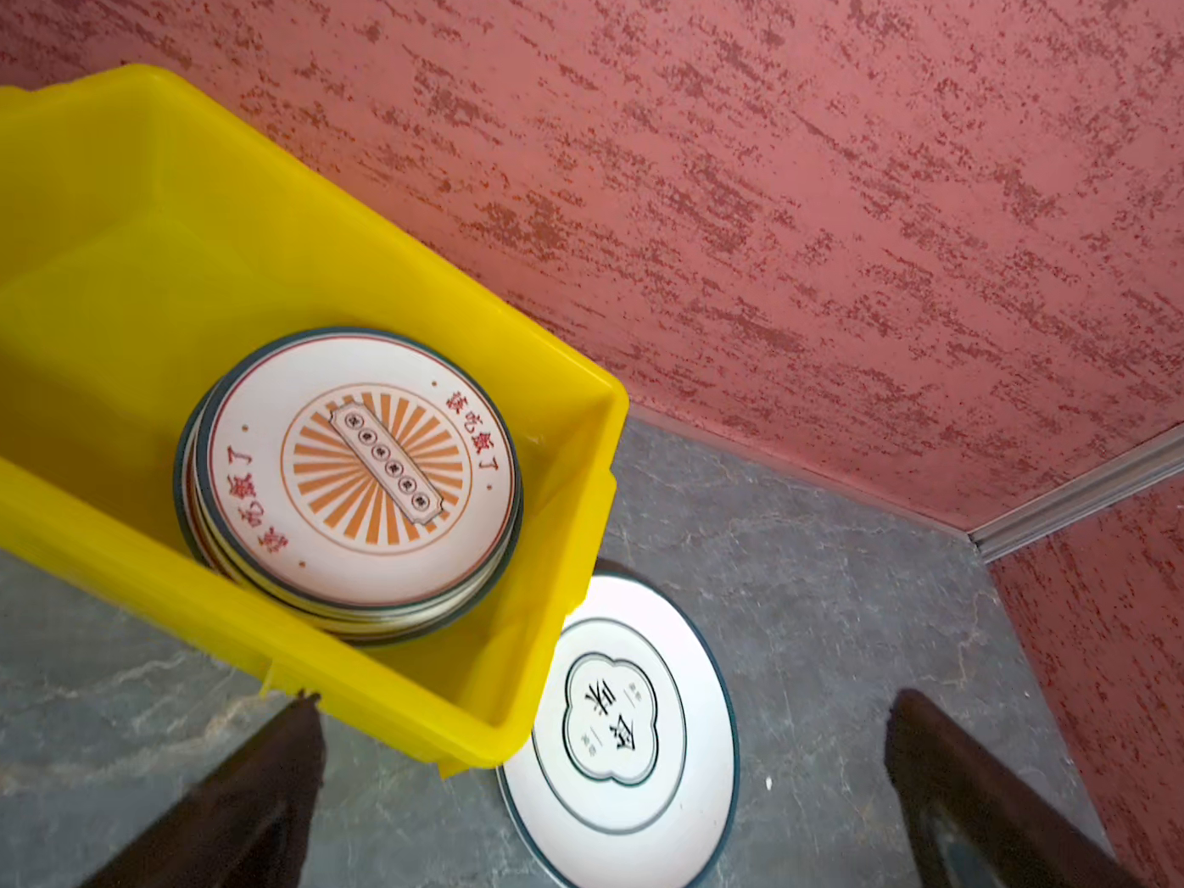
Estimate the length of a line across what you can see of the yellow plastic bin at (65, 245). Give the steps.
True span: about 25.0 cm
Opposite edges: (93, 592), (298, 161)
Span in the image = sqrt((298 - 93)^2 + (592 - 161)^2) = 477 px
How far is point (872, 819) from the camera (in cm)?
44.0
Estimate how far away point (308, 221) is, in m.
0.376
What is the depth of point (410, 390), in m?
0.394
